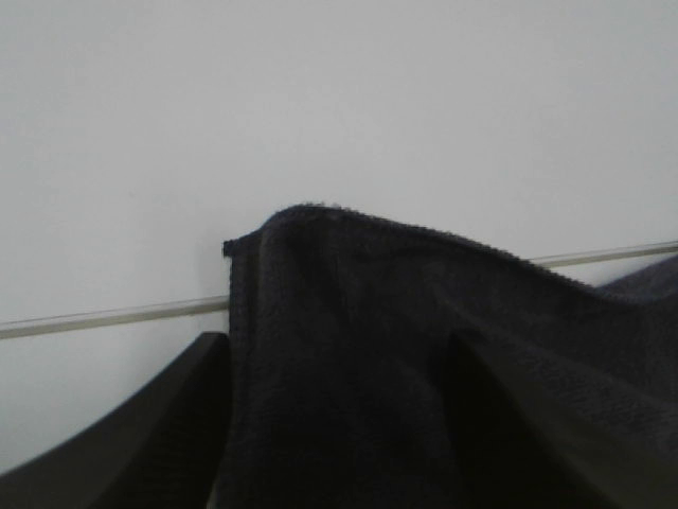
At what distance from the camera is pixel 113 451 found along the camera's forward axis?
72 mm

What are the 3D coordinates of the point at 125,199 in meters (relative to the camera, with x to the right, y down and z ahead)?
(-0.078, -0.012, 0.193)

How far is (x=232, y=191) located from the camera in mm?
201

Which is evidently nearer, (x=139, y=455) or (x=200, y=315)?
(x=139, y=455)

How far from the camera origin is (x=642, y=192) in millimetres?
221

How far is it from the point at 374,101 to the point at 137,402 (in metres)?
0.18

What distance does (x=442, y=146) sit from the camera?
8.97 inches

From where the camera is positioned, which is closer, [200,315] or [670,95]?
[200,315]

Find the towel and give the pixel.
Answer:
[402, 351]

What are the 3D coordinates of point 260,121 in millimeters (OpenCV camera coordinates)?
(-33, -48, 226)

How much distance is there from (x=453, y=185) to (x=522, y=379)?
128 millimetres

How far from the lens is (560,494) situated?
66mm

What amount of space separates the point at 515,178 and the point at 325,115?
86mm

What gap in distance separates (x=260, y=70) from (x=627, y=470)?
0.716 ft

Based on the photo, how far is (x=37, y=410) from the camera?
145mm

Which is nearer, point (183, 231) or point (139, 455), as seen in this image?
point (139, 455)

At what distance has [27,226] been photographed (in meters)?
0.18

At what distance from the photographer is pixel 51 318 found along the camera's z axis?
162 mm
